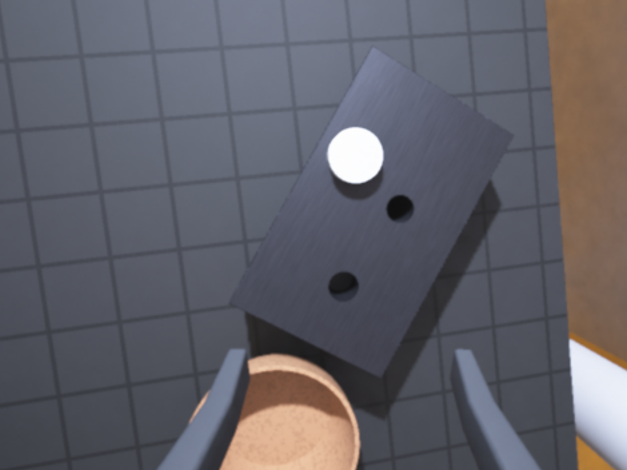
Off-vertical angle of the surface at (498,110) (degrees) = 90
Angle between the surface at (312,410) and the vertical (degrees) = 90
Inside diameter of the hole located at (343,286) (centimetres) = 2
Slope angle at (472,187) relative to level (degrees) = 0
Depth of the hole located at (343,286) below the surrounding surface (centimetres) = 3
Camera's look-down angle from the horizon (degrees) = 83
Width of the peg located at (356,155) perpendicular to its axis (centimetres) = 3
